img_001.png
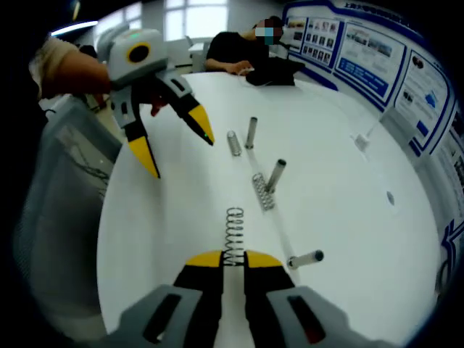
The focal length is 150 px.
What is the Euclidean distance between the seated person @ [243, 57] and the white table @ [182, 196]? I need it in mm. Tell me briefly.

873 mm

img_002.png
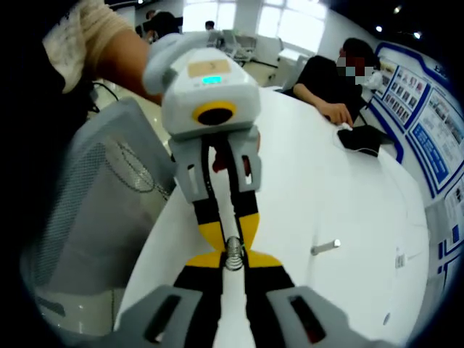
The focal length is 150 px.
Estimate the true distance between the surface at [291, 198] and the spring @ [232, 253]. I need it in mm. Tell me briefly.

Around 168 mm, point to point.

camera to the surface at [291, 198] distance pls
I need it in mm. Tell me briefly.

That's 256 mm.

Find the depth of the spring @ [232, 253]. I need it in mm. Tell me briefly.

The spring @ [232, 253] sits about 126 mm away.

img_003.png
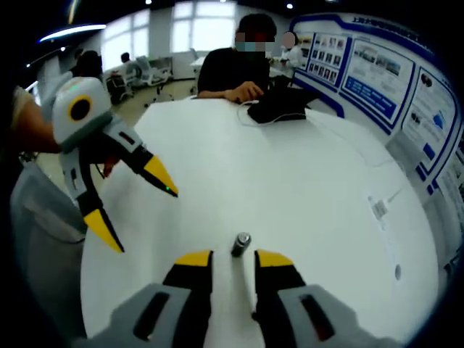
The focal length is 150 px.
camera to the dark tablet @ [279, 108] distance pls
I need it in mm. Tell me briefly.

That's 409 mm.

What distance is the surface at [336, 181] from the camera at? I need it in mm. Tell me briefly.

288 mm.

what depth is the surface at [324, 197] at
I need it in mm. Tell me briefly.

I'd estimate 254 mm.

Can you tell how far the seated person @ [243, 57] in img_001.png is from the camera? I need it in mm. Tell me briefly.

I'd say 669 mm.

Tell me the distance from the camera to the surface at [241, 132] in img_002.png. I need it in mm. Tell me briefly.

138 mm.

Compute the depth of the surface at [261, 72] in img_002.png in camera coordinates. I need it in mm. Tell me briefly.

Around 2821 mm.

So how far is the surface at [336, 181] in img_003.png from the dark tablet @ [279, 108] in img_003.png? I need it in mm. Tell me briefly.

About 265 mm.

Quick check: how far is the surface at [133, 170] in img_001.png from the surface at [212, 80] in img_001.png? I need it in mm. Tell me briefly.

My estimate is 442 mm.

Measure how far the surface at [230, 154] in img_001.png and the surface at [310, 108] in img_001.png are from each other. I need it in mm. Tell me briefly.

Roughly 345 mm.

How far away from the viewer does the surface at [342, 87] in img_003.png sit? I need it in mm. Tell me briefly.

1676 mm.

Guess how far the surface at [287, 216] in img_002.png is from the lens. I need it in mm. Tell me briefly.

Roughly 238 mm from the viewpoint.

